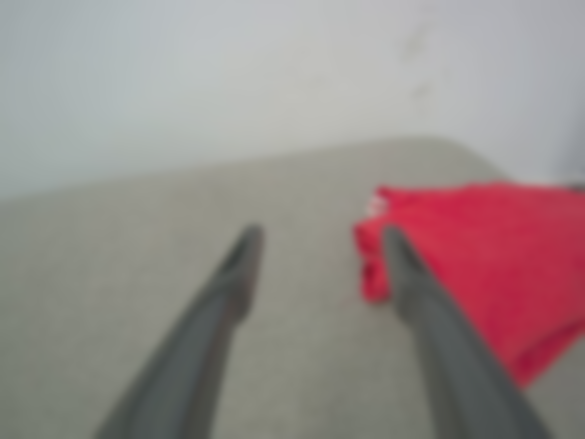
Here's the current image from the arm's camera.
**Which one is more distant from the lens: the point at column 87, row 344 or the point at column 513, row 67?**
The point at column 513, row 67

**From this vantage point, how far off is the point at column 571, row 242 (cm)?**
19.9 centimeters

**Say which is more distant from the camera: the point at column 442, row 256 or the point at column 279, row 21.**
The point at column 279, row 21

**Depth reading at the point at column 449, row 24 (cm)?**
51.3 centimeters

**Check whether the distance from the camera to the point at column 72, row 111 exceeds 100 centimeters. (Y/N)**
N

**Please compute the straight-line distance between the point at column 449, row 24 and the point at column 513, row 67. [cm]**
17.6 centimeters

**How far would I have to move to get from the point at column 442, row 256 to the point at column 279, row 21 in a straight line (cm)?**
48.7 centimeters

